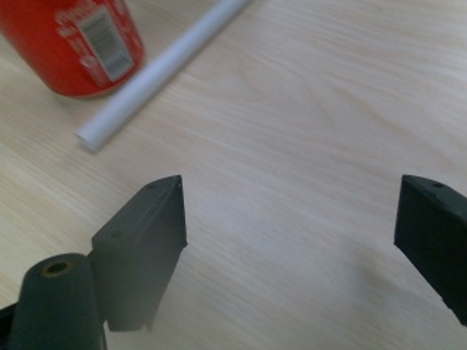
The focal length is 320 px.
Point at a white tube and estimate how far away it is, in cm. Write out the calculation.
Location: (149, 80)
Edge pixels: (154, 60), (170, 76)
Span in the image = sqrt((170 - 154)^2 + (76 - 60)^2) = 23 px
Actual span: about 1.2 cm
Distance = focal length * actual span / span in the image = 320 * 1.2 / 23 = 16.7 cm
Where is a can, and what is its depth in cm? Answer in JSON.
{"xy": [73, 37], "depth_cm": 14.1}
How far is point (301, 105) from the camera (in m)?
0.161
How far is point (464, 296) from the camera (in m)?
0.070
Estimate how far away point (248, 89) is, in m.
0.168
